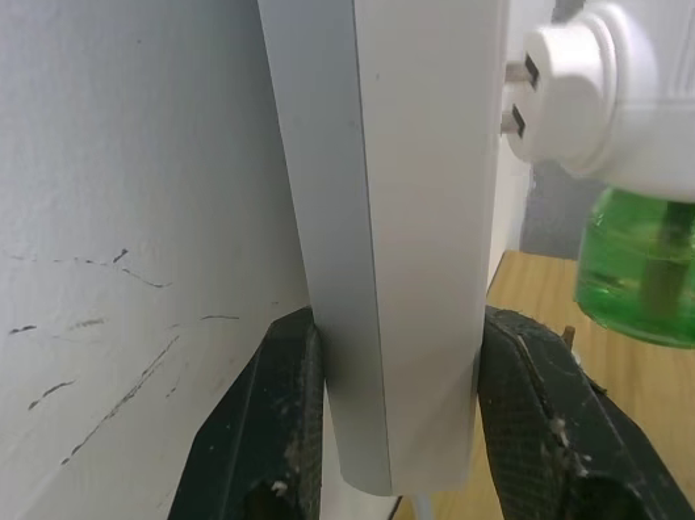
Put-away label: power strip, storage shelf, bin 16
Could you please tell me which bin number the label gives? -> The label gives bin 16.
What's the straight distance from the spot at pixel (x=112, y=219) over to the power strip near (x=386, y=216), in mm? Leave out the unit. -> 43
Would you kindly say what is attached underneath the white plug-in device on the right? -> A translucent green bottle
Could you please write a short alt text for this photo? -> A dark two-jawed gripper holds a white and grey bar beside a scuffed wall, with a white plug-in device and green bottle on the right.
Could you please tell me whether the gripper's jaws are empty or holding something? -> Holding something
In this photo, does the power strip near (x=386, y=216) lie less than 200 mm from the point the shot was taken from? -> yes
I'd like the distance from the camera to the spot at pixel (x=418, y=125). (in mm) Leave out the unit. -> 69
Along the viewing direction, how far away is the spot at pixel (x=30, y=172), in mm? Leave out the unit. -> 71
